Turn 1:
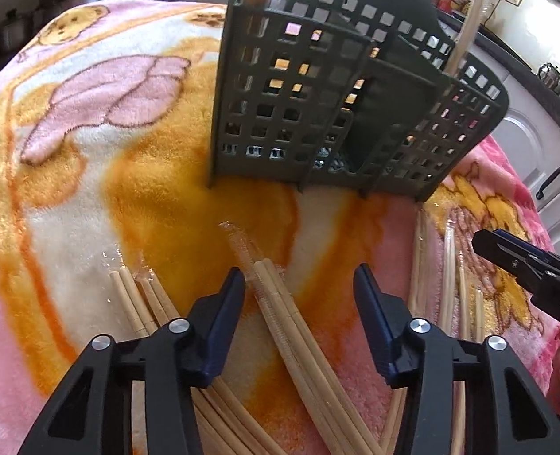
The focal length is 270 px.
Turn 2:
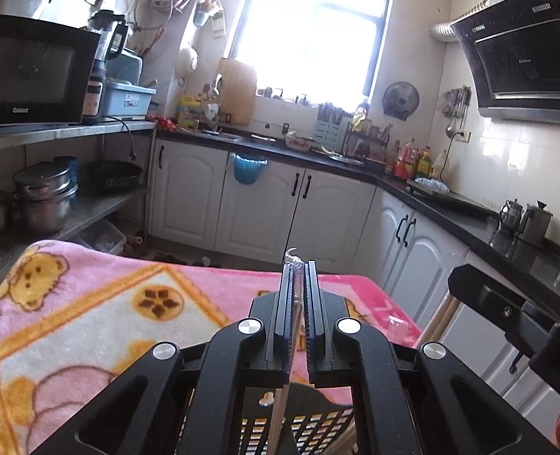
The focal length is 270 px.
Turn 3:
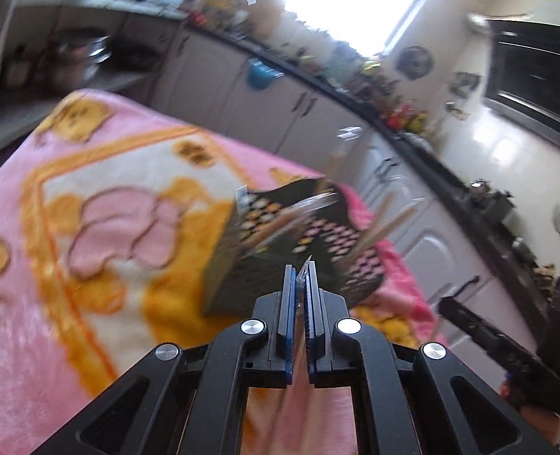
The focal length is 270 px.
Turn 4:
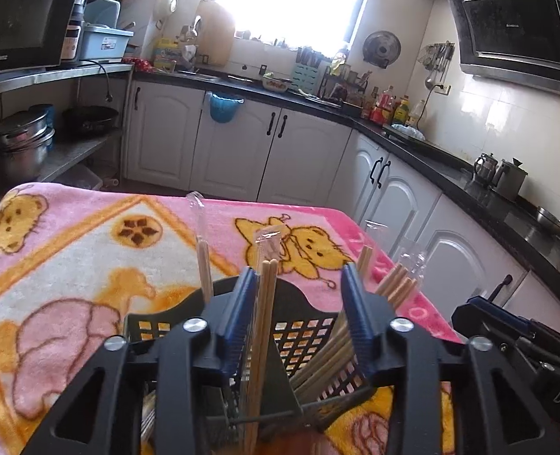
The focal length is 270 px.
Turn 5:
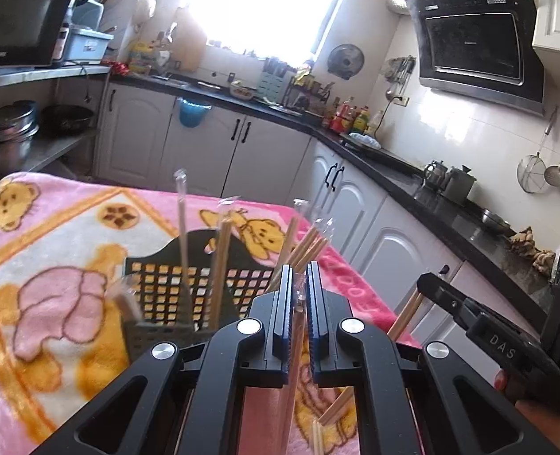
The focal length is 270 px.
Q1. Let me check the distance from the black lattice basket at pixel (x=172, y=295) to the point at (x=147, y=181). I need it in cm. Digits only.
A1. 144.5

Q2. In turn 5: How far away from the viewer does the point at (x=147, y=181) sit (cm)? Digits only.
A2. 150.4

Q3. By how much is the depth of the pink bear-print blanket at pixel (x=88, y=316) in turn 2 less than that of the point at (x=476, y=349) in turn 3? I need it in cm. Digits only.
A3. 19.2

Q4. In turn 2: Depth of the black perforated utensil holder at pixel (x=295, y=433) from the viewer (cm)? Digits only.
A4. 18.6

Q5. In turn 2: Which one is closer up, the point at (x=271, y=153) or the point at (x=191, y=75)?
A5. point at (x=271, y=153)

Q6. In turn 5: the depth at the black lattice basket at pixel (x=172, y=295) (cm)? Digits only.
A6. 28.0

